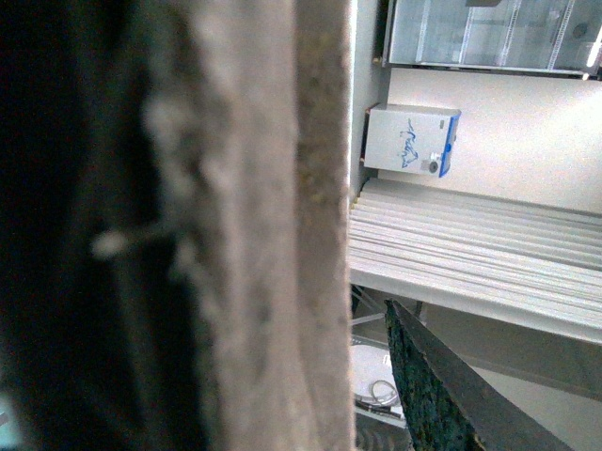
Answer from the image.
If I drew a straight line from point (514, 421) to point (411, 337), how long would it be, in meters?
0.024 m
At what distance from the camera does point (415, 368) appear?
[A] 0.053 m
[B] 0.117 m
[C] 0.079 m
C
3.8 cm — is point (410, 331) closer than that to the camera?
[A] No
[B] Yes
A
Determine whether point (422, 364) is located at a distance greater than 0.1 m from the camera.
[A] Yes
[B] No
B
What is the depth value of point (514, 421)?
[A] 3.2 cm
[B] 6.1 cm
B
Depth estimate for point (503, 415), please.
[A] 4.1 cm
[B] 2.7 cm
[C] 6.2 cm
C
